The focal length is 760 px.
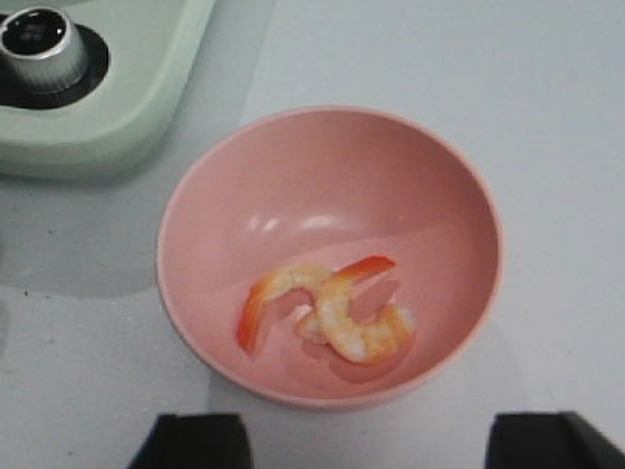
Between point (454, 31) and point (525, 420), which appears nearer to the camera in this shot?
point (525, 420)

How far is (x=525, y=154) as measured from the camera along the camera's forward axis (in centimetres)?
38.3

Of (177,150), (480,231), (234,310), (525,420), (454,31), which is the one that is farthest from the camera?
(454,31)

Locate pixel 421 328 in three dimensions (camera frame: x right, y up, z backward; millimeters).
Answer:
(46, -40, -317)

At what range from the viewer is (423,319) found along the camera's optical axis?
1.046 ft

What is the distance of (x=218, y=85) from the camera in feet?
1.368

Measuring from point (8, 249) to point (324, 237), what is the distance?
0.150 meters

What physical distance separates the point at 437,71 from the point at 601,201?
114mm

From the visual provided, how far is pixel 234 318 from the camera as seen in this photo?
326 millimetres

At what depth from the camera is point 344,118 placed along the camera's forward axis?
1.063ft

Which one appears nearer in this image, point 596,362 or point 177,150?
point 596,362

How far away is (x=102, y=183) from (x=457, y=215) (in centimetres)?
17.9

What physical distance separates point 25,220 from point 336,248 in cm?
15.3

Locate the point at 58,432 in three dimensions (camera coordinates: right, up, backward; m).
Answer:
(-0.106, -0.083, -0.321)

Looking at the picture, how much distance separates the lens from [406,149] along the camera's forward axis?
1.061ft

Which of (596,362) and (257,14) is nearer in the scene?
(596,362)

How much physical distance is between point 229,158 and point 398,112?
0.117 metres

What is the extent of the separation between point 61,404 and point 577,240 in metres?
0.243

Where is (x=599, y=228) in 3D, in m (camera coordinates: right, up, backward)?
(0.137, 0.003, -0.358)

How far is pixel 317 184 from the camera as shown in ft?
1.124

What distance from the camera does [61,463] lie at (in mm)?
314

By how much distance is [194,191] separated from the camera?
0.314 metres

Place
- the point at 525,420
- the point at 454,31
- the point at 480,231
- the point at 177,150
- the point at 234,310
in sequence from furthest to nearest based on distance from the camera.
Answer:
the point at 454,31
the point at 177,150
the point at 234,310
the point at 480,231
the point at 525,420
